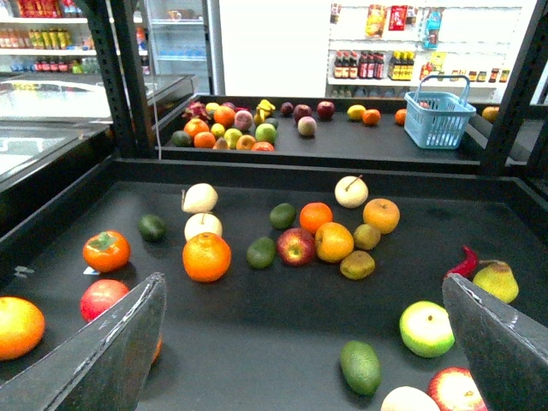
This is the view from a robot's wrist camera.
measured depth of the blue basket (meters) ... 1.23
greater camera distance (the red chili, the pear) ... red chili
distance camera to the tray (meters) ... 0.58
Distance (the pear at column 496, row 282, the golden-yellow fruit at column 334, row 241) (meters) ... 0.30
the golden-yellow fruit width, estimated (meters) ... 0.08
